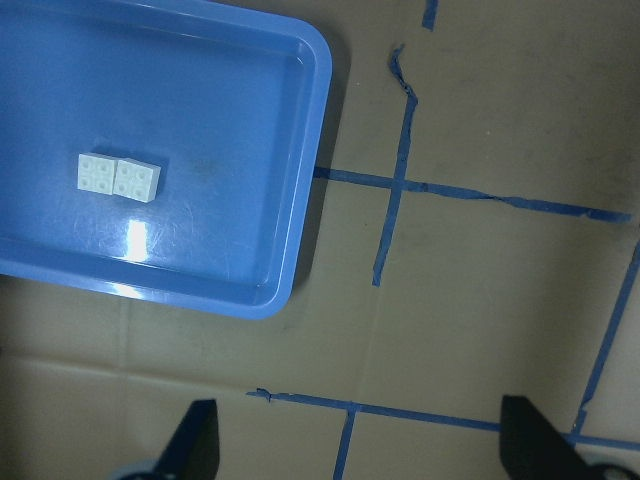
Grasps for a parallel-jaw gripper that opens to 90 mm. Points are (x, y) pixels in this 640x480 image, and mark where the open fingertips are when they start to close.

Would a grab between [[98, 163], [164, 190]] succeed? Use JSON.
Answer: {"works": false, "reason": "finger_hits_object"}

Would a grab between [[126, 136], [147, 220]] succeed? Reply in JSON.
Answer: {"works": true}

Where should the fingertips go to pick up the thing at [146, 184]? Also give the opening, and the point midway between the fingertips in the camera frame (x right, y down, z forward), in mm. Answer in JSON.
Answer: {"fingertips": [[119, 203], [125, 145]], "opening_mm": 55, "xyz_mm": [-188, -57, 428]}

